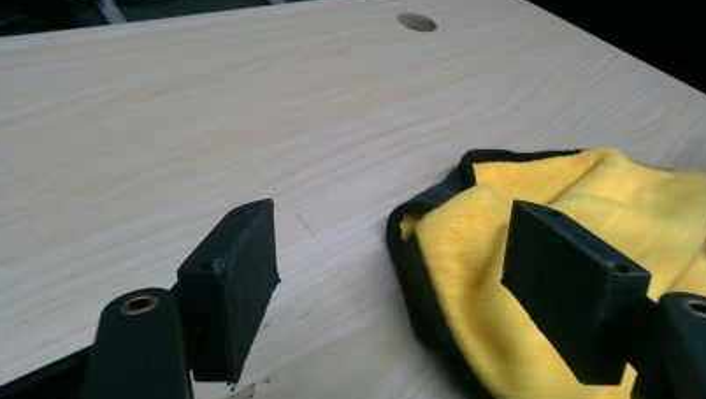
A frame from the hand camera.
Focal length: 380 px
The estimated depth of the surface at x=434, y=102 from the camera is 13.6 in.
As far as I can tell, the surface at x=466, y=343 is 6.8 in from the camera.
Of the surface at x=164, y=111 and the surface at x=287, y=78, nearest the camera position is the surface at x=164, y=111.
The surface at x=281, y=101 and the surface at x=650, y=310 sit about 11.2 in from each other.
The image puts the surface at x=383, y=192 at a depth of 10.2 in.
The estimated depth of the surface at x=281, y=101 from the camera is 12.2 in.
